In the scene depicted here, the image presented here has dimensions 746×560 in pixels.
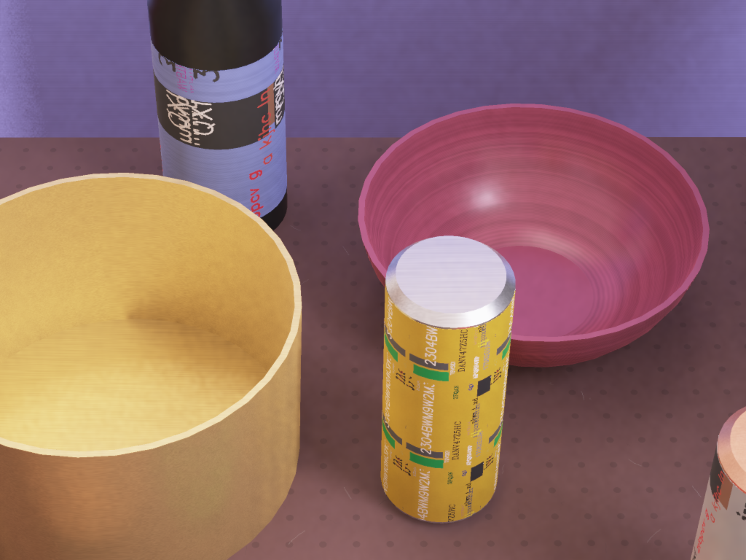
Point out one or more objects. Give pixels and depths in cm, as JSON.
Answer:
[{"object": "can", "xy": [444, 376], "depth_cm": 72.8}]

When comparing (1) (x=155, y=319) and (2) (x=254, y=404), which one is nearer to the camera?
(2) (x=254, y=404)

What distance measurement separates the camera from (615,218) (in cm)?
91.8

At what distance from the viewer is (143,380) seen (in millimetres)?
855

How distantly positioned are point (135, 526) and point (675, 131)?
64.7cm

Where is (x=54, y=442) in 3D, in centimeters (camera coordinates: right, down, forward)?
(-14.8, 7.5, 82.7)

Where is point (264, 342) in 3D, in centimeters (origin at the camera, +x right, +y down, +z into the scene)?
(-5.2, 3.0, 84.9)

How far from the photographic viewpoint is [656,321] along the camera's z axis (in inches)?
32.56

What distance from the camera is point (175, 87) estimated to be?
2.825ft

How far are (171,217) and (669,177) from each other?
25.1 centimetres

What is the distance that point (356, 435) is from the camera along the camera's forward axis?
0.84m

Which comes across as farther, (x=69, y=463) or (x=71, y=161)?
(x=71, y=161)

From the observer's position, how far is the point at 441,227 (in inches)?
36.22

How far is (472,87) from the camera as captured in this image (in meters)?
1.24

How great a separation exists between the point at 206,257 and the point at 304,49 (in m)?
0.40

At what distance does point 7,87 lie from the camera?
1.23 meters

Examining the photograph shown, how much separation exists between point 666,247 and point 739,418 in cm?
23.0

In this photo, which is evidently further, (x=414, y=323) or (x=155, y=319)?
(x=155, y=319)
